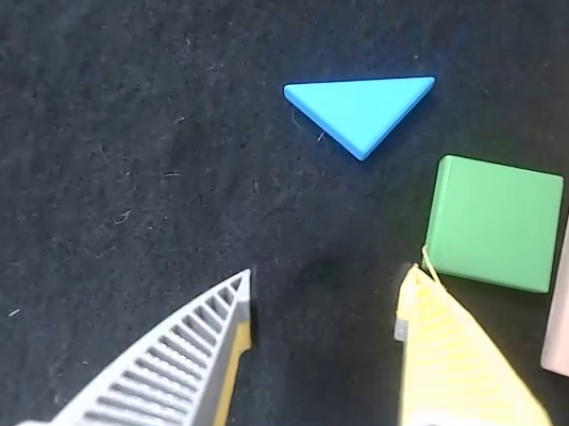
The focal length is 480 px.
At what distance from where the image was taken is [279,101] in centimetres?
16.3

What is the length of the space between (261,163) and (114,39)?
7.0 centimetres

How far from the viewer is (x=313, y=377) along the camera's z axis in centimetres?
14.9

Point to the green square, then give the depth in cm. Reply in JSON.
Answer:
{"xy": [495, 222], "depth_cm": 14.2}

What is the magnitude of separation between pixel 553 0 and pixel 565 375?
12.0cm

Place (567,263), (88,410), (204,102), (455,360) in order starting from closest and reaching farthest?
(88,410) < (455,360) < (567,263) < (204,102)

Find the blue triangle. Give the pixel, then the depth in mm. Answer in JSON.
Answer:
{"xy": [362, 112], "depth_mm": 153}

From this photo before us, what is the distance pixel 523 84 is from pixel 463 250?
61 millimetres

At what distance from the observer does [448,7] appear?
0.538ft

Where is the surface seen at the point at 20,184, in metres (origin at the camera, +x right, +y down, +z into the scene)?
(-0.090, -0.010, 0.164)

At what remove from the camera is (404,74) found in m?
0.161

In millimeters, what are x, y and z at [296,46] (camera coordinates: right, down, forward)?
(4, -57, 166)

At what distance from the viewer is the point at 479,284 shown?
0.489ft

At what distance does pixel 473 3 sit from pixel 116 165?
132 millimetres

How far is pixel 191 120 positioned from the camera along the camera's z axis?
0.164 meters

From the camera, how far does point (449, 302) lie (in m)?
0.123

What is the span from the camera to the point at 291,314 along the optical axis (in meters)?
0.152

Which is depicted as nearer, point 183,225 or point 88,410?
point 88,410

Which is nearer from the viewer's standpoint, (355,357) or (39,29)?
(355,357)
